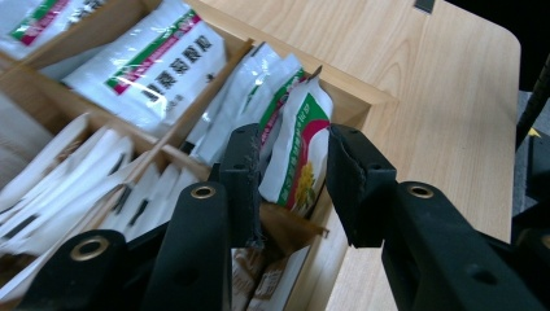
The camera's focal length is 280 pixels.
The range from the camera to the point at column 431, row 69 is 27 cm.
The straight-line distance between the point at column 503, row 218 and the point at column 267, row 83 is 20 cm.
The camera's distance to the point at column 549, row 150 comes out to 113 cm.
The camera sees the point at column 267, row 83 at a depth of 13 cm.
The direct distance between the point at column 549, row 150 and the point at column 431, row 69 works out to 129 cm.
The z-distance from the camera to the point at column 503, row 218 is 20 cm.
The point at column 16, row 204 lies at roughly 10 cm from the camera.
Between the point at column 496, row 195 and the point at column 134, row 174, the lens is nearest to the point at column 134, row 174.
